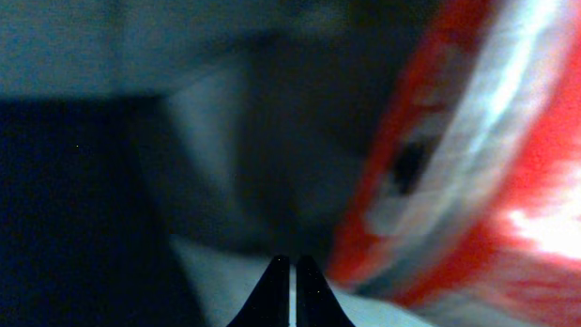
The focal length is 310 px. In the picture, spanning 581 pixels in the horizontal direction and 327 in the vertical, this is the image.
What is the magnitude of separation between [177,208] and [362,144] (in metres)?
0.069

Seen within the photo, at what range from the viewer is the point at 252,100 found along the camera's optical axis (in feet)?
0.335

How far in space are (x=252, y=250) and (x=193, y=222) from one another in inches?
0.94

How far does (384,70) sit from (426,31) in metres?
0.016

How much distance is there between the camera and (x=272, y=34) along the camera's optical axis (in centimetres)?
9.8

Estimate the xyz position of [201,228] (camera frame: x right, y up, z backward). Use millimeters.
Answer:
(-32, -24, -111)

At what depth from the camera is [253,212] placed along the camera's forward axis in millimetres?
107

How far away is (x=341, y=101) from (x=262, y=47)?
0.031 metres

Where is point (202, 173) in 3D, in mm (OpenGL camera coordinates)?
(-31, -3, -108)

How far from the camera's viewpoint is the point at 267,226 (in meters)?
0.107

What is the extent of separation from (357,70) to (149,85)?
0.230 ft

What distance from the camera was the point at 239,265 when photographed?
11.0 centimetres

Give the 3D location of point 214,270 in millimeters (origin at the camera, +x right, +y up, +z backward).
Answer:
(-28, -39, -112)

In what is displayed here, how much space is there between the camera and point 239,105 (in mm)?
103

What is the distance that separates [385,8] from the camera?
0.299 feet

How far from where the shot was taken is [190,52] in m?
0.099

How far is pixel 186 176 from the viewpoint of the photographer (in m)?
0.109

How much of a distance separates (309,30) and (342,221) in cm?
6.3
